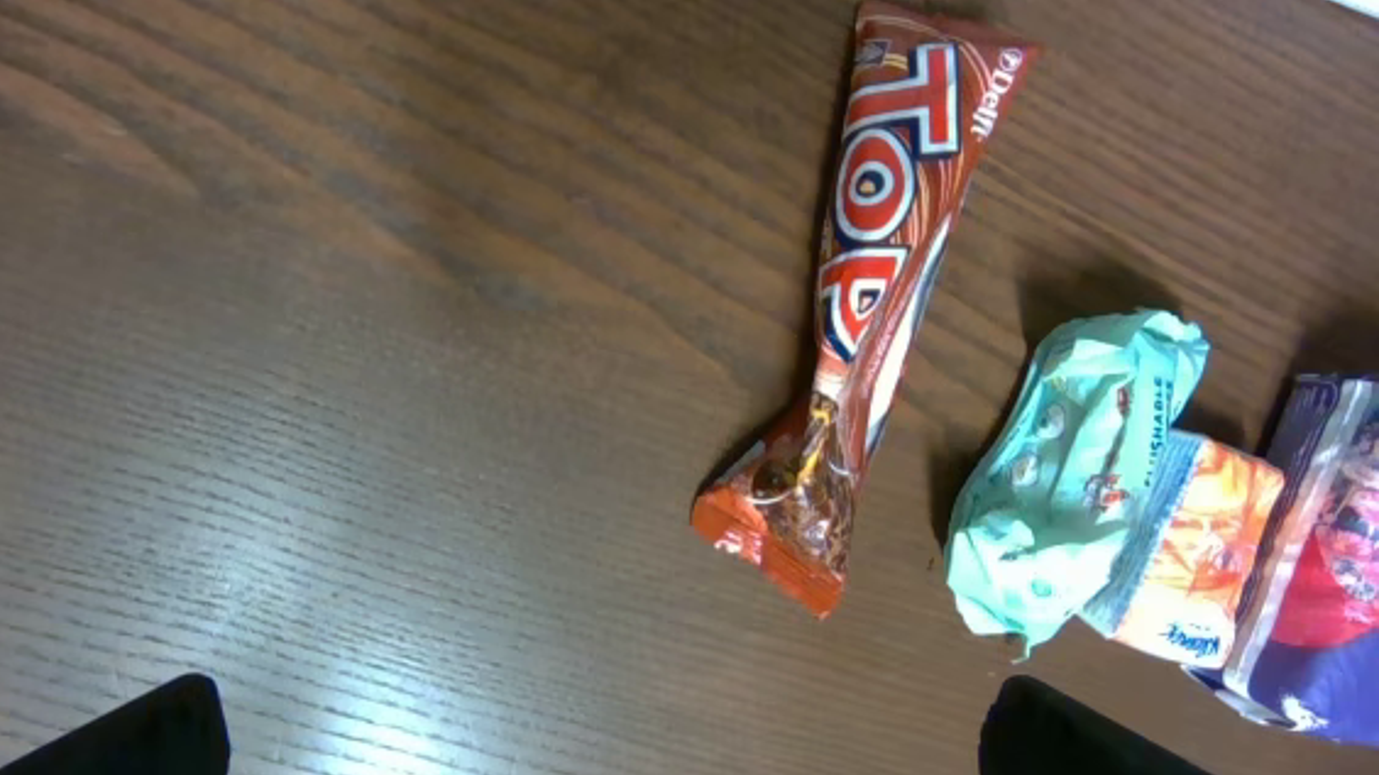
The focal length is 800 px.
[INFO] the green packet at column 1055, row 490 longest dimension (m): 0.109
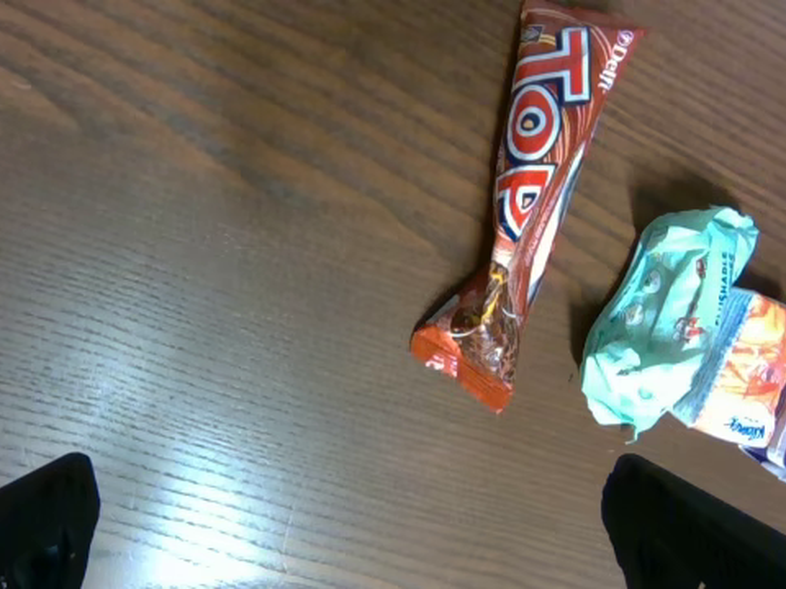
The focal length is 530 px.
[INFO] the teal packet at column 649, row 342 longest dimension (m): 0.110
